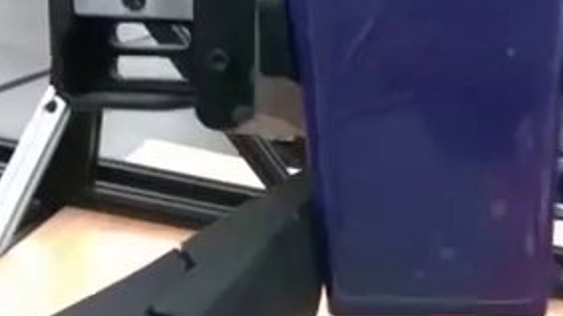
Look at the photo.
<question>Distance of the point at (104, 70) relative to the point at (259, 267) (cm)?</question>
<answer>About 11.3 centimeters.</answer>
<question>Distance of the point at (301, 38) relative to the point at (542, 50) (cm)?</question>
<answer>About 3.1 centimeters.</answer>
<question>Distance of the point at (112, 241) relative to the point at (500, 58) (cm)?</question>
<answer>About 52.6 centimeters.</answer>
